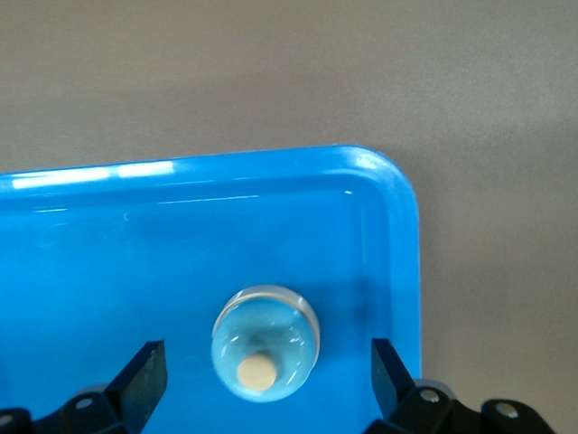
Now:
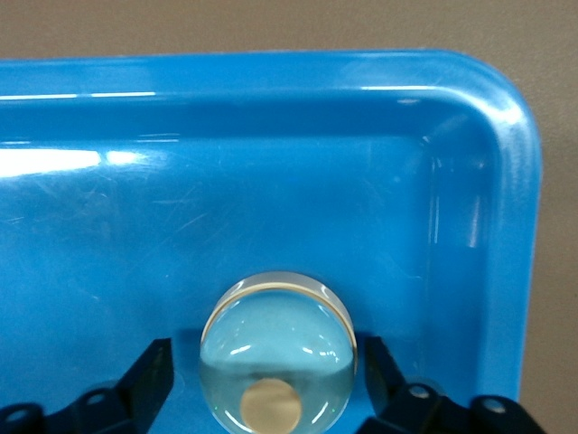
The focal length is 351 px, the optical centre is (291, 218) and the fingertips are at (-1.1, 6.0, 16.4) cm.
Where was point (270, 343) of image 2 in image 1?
[256, 333]
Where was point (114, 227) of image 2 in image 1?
[137, 252]
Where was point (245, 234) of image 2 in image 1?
[239, 259]
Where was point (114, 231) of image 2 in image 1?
[137, 254]
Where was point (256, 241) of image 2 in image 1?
[247, 264]
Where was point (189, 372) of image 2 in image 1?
[204, 353]
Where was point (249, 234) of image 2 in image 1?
[242, 259]
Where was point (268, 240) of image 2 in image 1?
[256, 263]
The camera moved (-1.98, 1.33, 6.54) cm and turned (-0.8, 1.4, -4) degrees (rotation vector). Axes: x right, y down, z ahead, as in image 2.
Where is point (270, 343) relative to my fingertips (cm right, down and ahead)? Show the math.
Match in image 1: (256, 333)
Lens distortion: small
Corrected for the turn = (256, 333) rotated by (0.8, -1.4, 4) degrees = (240, 325)
Disparity in x = 240 - 270 = -30 px
Pixels from centre = 240 - 291 = -51 px
Depth = (focal length · move right - pixels from centre · move ahead) / disparity = (351 · (-1.98) - (-51) · 6.54) / (-30) = (-694.98 - (-333.54)) / (-30) = -361.44 / (-30) = 12.0 cm
Right of the camera = (x - centre x) · depth / focal length = (270 - 291) · 12.0 / 351 = -0.7 cm
Down from the camera = (y - centre y) · depth / focal length = (343 - 218) · 12.0 / 351 = 4.3 cm
Offset = (right, down, depth) - fingertips = (-0.7, 4.3, 12.0) - (-1.1, 6.0, 16.4) = (0.4, -1.7, -4.4) cm
Between the fingers? no
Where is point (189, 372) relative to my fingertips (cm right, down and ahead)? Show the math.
Match in image 1: (204, 353)
Lens distortion: small, but there's too little parallax to triangulate reliably
Depth by eye ≈ 15.7 cm
Right of the camera = (x - centre x) · depth / focal length = (189 - 291) · 15.7 / 351 = -4.6 cm
Down from the camera = (y - centre y) · depth / focal length = (372 - 218) · 15.7 / 351 = 6.9 cm
Offset = (right, down, depth) - fingertips = (-4.6, 6.9, 15.7) - (-1.1, 6.0, 16.4) = (-3.5, 0.9, -0.7) cm
Between the fingers? maybe
